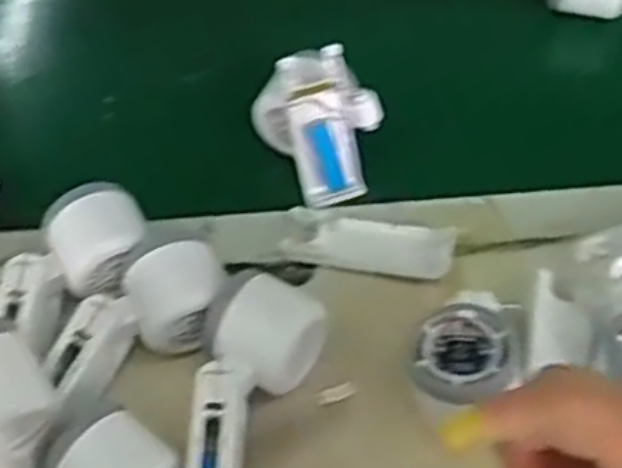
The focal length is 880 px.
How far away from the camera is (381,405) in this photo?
0.501 m

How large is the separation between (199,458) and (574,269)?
0.251 metres

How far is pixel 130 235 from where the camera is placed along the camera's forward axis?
52.2 cm

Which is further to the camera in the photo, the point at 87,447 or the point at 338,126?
the point at 338,126

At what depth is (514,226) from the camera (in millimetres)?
580

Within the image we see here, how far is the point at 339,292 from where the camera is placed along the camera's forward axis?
1.796ft

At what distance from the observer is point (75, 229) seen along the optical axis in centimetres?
51.9

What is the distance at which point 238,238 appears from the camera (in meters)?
0.588

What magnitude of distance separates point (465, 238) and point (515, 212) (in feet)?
0.123

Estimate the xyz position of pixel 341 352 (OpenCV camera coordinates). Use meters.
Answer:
(0.018, 0.071, 0.524)

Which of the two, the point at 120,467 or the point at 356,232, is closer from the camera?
the point at 120,467

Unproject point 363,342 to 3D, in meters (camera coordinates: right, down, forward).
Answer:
(0.031, 0.065, 0.526)

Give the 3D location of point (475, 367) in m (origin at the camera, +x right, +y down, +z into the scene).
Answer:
(0.086, 0.070, 0.465)

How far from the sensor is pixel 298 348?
49.3 cm

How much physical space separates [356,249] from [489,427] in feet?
0.864

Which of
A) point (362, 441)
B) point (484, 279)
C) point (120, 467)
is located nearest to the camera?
point (120, 467)

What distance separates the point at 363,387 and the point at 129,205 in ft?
0.582

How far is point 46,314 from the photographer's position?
0.532 m

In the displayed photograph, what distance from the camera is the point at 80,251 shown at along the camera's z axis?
0.520m

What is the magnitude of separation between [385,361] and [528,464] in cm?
20.1

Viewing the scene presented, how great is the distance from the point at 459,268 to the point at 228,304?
15.2cm

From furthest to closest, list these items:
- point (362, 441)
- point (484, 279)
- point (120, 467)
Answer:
point (484, 279), point (362, 441), point (120, 467)
